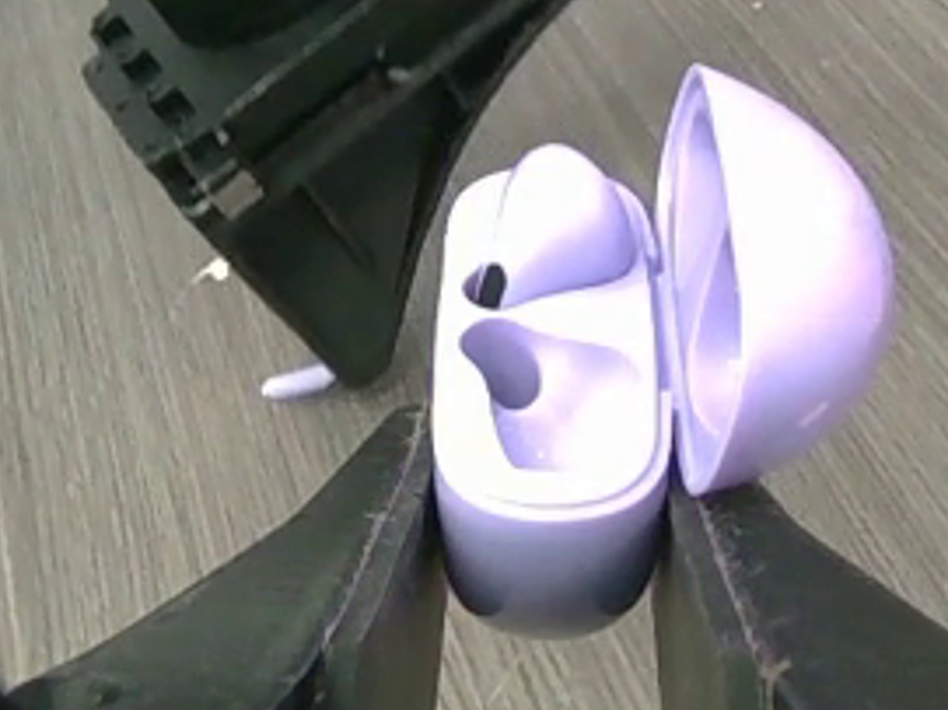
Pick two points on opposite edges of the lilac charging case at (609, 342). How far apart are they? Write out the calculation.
True size ≈ 4.4 cm
Edge pixels: (437, 494), (831, 148)
Size in the image = √((831 − 437)² + (494 − 148)²) = 524 px
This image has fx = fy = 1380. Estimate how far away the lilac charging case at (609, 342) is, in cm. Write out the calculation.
Distance from the camera = focal length × true size / size in the image = 1380 × 4.4 / 524 = 11.6 cm
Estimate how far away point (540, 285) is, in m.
0.129
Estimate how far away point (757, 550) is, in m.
0.102
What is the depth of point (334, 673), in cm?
8.2
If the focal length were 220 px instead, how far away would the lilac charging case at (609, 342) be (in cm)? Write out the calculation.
Distance from the camera = focal length × true size / size in the image = 220 × 4.4 / 524 = 1.8 cm
